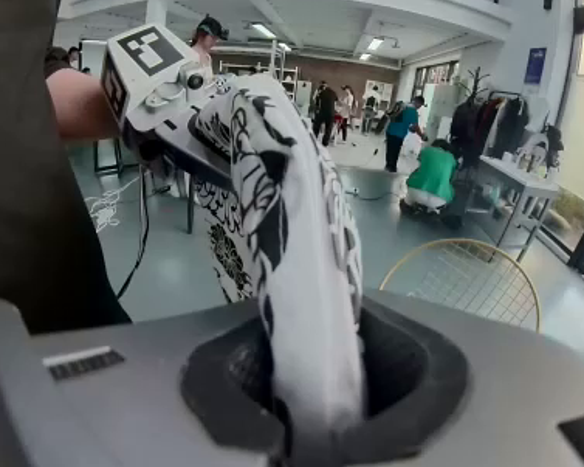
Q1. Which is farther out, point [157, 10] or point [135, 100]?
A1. Point [157, 10].

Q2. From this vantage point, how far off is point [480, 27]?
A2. 5.5 feet.

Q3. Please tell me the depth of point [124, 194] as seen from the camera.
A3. 7.3 feet.

